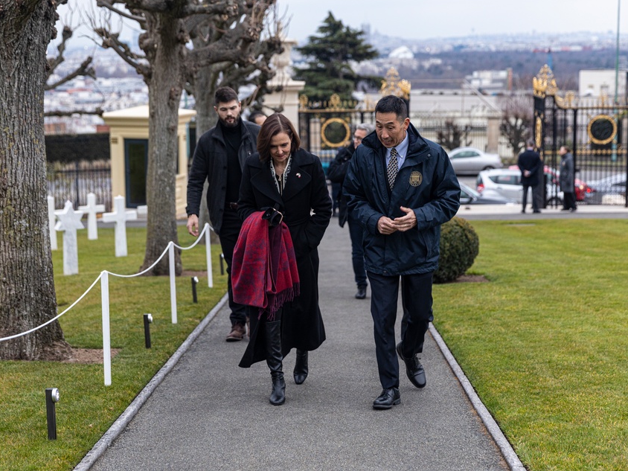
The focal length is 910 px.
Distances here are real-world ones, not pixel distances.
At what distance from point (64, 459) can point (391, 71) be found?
20.4 meters

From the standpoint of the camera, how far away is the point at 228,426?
5908 millimetres

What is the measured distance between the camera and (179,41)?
1150cm

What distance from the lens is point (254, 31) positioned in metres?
13.2

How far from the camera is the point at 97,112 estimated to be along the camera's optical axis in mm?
19501

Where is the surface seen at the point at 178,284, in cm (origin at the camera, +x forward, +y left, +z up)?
(1195, 178, -64)

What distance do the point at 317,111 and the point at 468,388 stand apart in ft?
56.9

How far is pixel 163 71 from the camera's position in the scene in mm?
12155

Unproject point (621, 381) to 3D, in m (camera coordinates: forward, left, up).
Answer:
(6.71, -2.26, -1.07)

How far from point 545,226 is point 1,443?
51.2 feet

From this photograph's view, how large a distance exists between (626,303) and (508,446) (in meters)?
5.05

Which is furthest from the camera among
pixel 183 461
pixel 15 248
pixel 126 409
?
pixel 15 248

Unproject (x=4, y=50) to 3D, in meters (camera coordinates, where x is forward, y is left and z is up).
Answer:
(7.40, 2.52, 1.50)

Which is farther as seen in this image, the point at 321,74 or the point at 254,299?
the point at 321,74

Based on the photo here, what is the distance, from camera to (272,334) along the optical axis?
646cm

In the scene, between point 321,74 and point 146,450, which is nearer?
point 146,450

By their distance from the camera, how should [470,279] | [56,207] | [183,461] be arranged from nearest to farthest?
[183,461], [470,279], [56,207]

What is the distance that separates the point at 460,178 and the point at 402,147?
38374mm

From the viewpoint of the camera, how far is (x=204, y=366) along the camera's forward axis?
7511 millimetres

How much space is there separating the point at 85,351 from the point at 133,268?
568 centimetres

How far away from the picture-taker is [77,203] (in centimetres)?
2525

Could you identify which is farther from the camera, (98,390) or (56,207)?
(56,207)

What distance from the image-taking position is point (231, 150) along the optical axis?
26.4 ft
